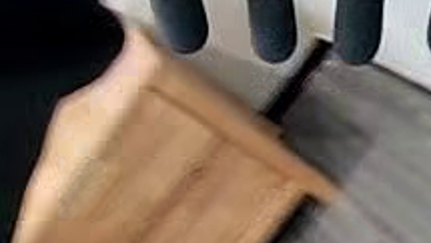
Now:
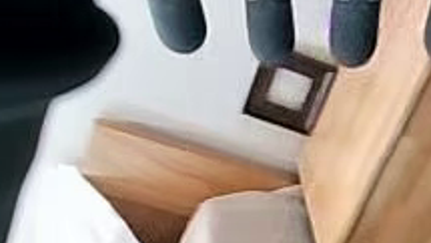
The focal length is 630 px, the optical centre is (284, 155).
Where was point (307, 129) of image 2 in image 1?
hidden
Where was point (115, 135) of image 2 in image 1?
out of view
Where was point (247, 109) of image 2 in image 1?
out of view
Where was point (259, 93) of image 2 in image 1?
out of view
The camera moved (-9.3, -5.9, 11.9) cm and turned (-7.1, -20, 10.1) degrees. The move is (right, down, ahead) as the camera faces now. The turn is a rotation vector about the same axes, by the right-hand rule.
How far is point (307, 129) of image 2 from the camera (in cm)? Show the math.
Same point in image 1: hidden, so can't triangulate
Depth: about 106.5 cm
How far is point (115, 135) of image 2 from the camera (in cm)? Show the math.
Same point in image 1: out of view, so can't triangulate
Depth: about 97.0 cm
